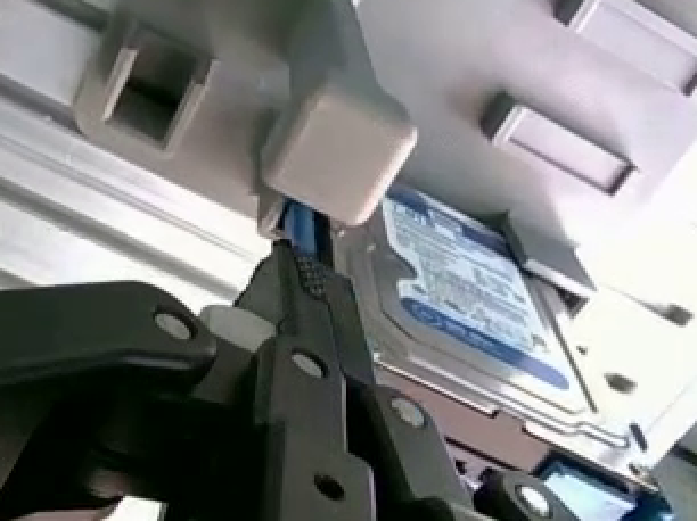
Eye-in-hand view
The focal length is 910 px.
Query: Depth estimate for the holder located at (342, 130), please. In cm, please.
Result: I'd estimate 21.0 cm.
Query: How much distance separates the camera from the point at (137, 437) (cm)?
Result: About 11.1 cm from the camera.
Query: What is the depth value of the point at (228, 406) (cm)?
Result: Roughly 11.3 cm from the viewpoint.
Query: How far does the point at (279, 212) lie from the point of view of this shot (cm)?
Result: Roughly 32.5 cm.
Query: I'd like the distance from the camera to the point at (46, 397). In cm, please.
Result: 9.7 cm from the camera.
Query: Roughly how far is the holder located at (342, 130) from the point at (279, 212) in the actual scene (cm)?
Result: It comes to 11.8 cm.
Query: Estimate the camera's range to the point at (247, 217). In cm, please.
Result: The depth is 37.4 cm.
Query: If you stretched a string from the point at (137, 437) straight to the point at (247, 217), how long would it be (cm)?
Result: 26.6 cm
